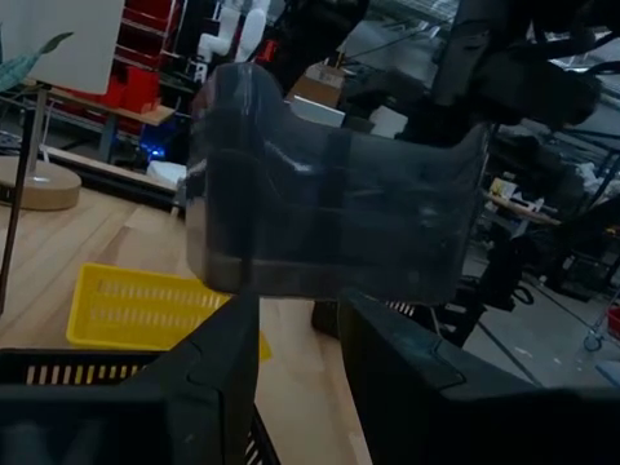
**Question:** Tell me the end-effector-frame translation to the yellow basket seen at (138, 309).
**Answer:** 13.3 centimeters left, 14.5 centimeters down and 25.3 centimeters forward

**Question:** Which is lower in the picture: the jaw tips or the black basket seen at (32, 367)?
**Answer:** the black basket seen at (32, 367)

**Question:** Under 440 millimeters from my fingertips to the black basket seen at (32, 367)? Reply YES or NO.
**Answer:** YES

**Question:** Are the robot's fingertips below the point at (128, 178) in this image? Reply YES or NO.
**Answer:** YES

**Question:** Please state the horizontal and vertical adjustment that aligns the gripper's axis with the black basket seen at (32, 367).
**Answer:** 15.9 centimeters left and 11.3 centimeters down

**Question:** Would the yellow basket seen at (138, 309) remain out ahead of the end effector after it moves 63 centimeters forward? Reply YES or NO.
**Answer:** NO

